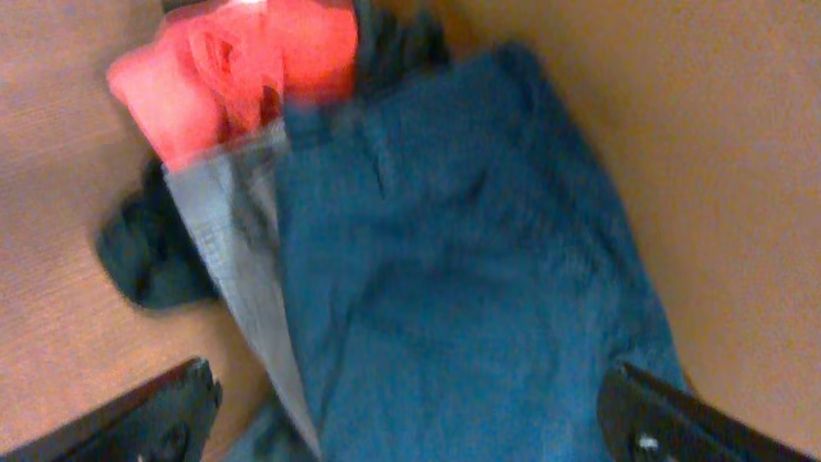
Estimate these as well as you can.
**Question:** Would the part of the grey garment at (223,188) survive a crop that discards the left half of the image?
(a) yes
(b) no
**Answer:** b

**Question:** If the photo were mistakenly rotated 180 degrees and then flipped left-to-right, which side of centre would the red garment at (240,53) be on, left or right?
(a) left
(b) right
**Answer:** a

